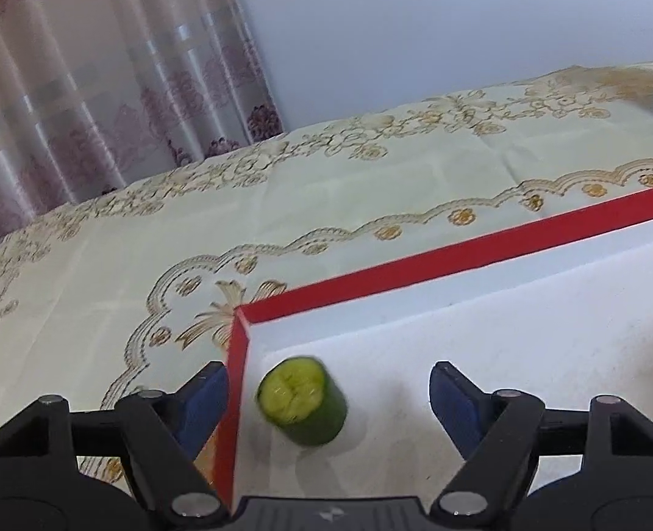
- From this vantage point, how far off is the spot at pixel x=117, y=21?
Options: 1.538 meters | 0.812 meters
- 0.812 meters
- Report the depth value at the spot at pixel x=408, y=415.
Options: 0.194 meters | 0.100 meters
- 0.194 meters
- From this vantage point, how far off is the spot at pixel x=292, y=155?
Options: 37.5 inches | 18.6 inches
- 18.6 inches
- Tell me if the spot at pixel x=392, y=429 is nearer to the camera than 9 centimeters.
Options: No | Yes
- No
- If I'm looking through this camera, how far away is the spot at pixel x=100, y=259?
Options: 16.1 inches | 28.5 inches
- 16.1 inches
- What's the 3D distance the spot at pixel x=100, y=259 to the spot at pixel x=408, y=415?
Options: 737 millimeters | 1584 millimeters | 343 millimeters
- 343 millimeters
